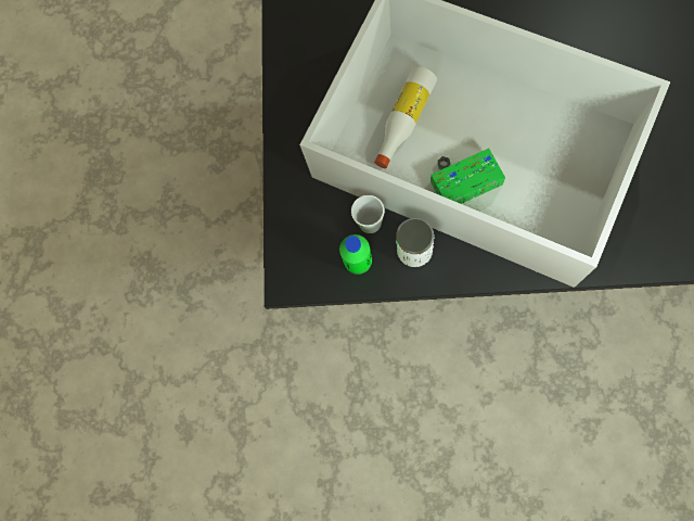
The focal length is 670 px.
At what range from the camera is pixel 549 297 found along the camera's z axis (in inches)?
81.13

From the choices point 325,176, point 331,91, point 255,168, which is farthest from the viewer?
point 255,168

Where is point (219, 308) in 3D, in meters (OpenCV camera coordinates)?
(-0.405, 0.153, 2.149)

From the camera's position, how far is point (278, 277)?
56.14 inches

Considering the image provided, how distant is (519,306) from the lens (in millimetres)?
2062

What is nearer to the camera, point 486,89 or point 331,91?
point 331,91

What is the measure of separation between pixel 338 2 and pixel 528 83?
19.03 inches

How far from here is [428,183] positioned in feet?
4.739

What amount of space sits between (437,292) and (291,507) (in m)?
0.951

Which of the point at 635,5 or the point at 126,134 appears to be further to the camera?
the point at 126,134

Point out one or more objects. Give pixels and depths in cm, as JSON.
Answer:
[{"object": "can", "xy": [414, 242], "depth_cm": 130.4}, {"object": "bottle", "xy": [406, 112], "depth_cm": 142.7}, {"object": "box", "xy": [468, 177], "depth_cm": 139.4}]

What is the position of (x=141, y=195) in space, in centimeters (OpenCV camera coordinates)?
(-68.9, -21.7, 227.4)

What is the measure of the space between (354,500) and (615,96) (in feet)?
4.294

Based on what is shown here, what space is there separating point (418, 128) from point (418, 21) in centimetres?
22.7

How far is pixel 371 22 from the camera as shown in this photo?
1372 millimetres

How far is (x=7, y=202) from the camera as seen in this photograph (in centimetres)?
231.3

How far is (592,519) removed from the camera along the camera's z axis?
189.2cm

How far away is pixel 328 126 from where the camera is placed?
1.387 m
